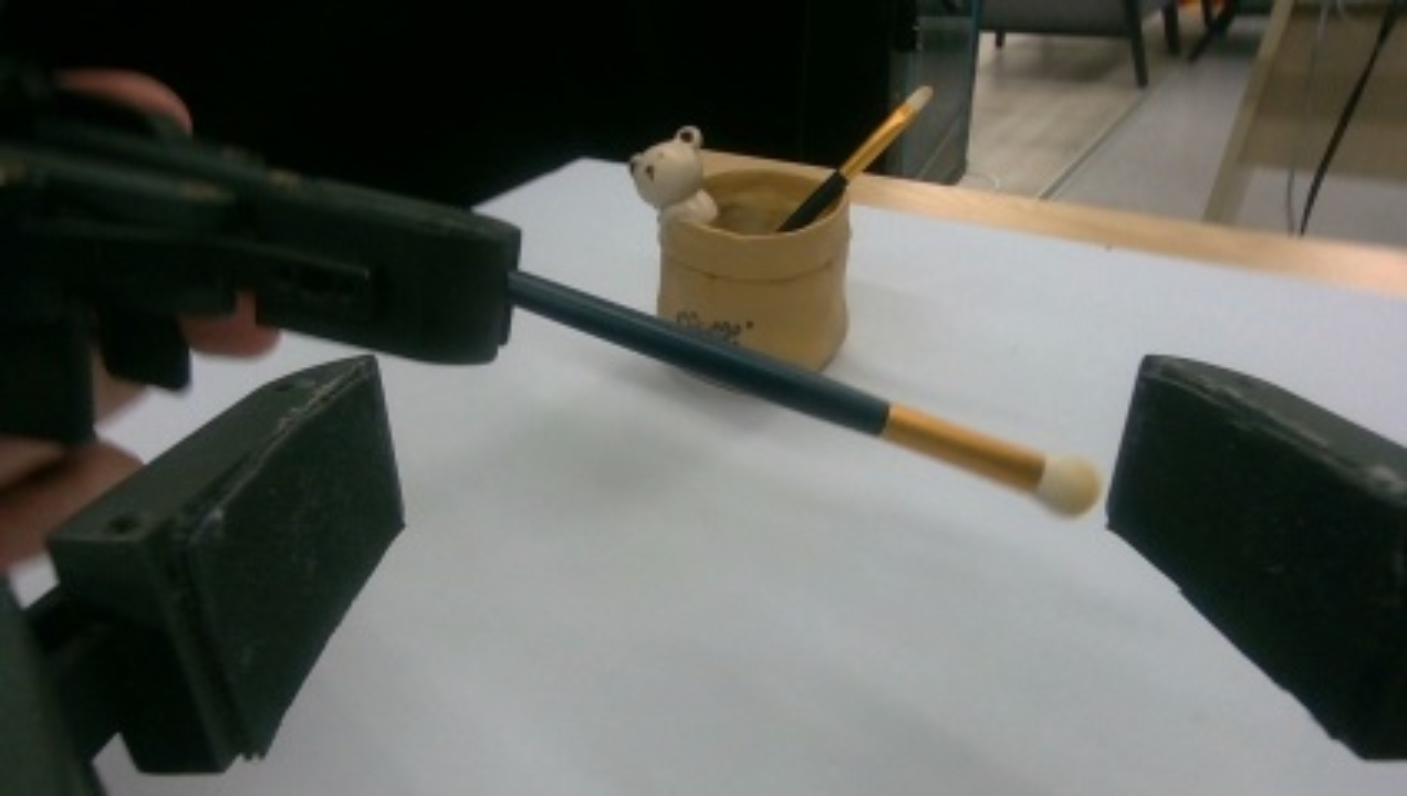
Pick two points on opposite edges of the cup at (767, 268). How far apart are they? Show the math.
Real span ≈ 7.4 cm
Edge pixels: (663, 263), (845, 272)
Span in the image = √((845 - 663)² + (272 - 263)²) = 182 px
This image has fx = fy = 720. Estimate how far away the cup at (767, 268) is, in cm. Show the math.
Distance = focal length × real span / span in the image = 720 × 7.4 / 182 = 29.3 cm
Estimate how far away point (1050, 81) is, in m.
2.99
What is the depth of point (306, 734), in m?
0.21
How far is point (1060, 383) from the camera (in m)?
0.30
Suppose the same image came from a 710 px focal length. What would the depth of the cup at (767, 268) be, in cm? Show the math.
Distance = focal length × real span / span in the image = 710 × 7.4 / 182 = 28.9 cm
